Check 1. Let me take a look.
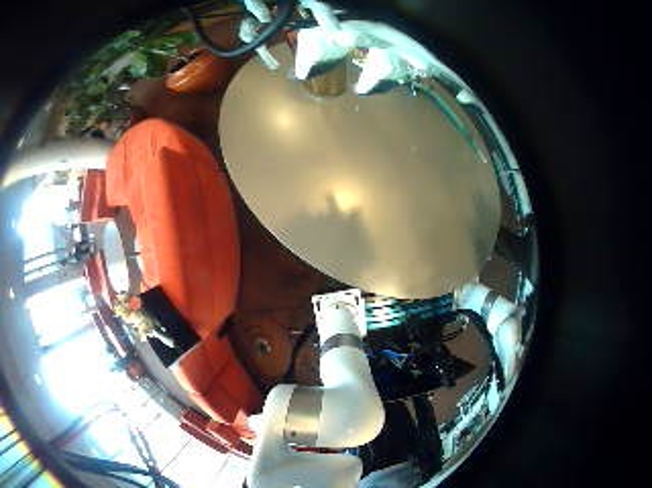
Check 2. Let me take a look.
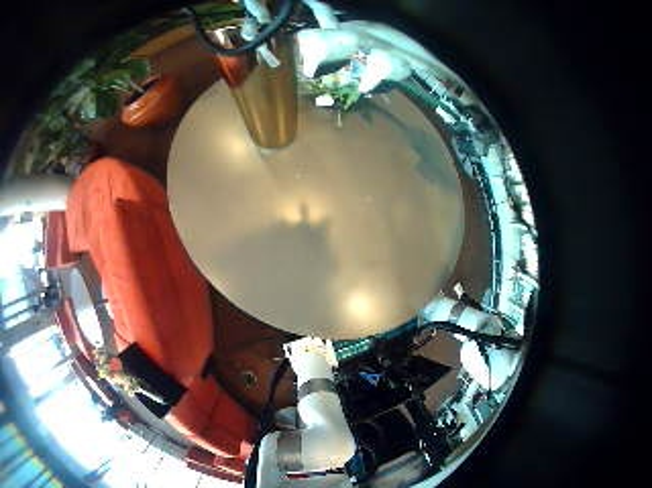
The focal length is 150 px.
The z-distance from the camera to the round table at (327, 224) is 11.5 inches.
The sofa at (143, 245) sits 23.8 inches from the camera.
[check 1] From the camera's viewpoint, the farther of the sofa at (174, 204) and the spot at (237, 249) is the spot at (237, 249).
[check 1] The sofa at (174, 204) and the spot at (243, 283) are 32.3 inches apart.
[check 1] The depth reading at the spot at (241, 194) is 13.0 inches.
